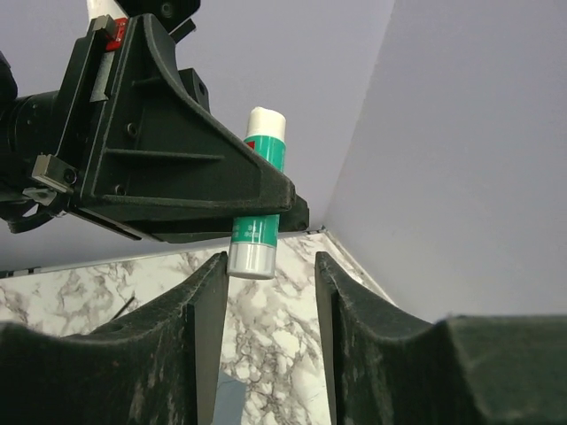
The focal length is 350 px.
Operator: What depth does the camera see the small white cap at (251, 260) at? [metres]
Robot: 0.136 m.
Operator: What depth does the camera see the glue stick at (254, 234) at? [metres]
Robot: 0.139 m.
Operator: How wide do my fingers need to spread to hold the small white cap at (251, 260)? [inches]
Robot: 0.7 in.
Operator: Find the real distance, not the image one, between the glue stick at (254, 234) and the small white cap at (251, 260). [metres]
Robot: 0.011 m.
